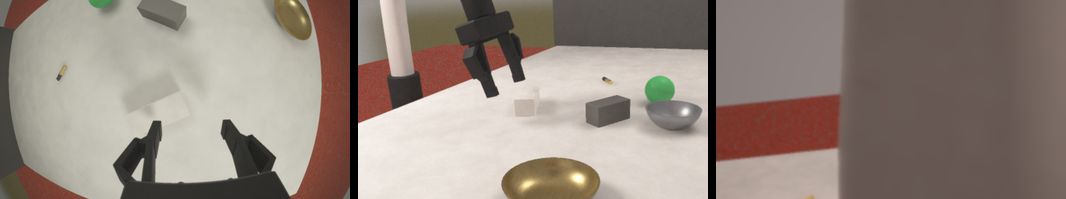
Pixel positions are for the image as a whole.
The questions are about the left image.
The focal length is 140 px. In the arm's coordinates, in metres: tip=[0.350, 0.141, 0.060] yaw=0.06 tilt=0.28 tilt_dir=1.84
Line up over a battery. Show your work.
Battery: at (61, 72)
Going straight down, the gripper lands at: (191, 117)
Gap right in the picture ≈ -0.290 m
Gap up in the picture ≈ 0.097 m
Picture right, in the arm's axes = (cos(yaw), sin(yaw)) = (cos(0.06), sin(0.06)) = (0.998, 0.060)
Picture up, in the arm's axes = (-sin(yaw), cos(yaw)) = (-0.060, 0.998)
Move = gap right × picture right + gap up × picture up = -0.290 × (0.998, 0.060) + 0.097 × (-0.060, 0.998) = (-0.295, 0.079) m
New position = tip + move = (0.350, 0.141) + (-0.295, 0.079) = (0.055, 0.220) m
Length of the move = √((-0.295)² + 0.079²) = 0.305 m
Lined up before the move (within 0.02 m)? 0.305 ≥ 0.02, so no
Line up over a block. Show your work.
Block: at (164, 12)
Going straight down, the gripper lands at: (191, 117)
Gap right in the picture ≈ -0.040 m
Gap up in the picture ≈ 0.170 m
Picture right, in the arm's axes = (cos(yaw), sin(yaw)) = (cos(0.06), sin(0.06)) = (0.998, 0.060)
Picture up, in the arm's axes = (-sin(yaw), cos(yaw)) = (-0.060, 0.998)
Move = gap right × picture right + gap up × picture up = -0.040 × (0.998, 0.060) + 0.170 × (-0.060, 0.998) = (-0.050, 0.167) m
New position = tip + move = (0.350, 0.141) + (-0.050, 0.167) = (0.300, 0.308) m
Length of the move = √((-0.050)² + 0.167²) = 0.174 m
Lined up before the move (within 0.02 m)? 0.174 ≥ 0.02, so no
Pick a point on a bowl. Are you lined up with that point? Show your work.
Bowl: at (293, 18)
Going straight down, the gripper lands at: (191, 117)
Gap right in the picture ≈ 0.243 m
Gap up in the picture ≈ 0.213 m
Picture right, in the arm's axes = (cos(yaw), sin(yaw)) = (cos(0.06), sin(0.06)) = (0.998, 0.060)
Picture up, in the arm's axes = (-sin(yaw), cos(yaw)) = (-0.060, 0.998)
Move = gap right × picture right + gap up × picture up = 0.243 × (0.998, 0.060) + 0.213 × (-0.060, 0.998) = (0.230, 0.227) m
New position = tip + move = (0.350, 0.141) + (0.230, 0.227) = (0.580, 0.368) m
Length of the move = √(0.230² + 0.227²) = 0.323 m
Lined up (within 0.02 m)? 0.323 ≥ 0.02, so no
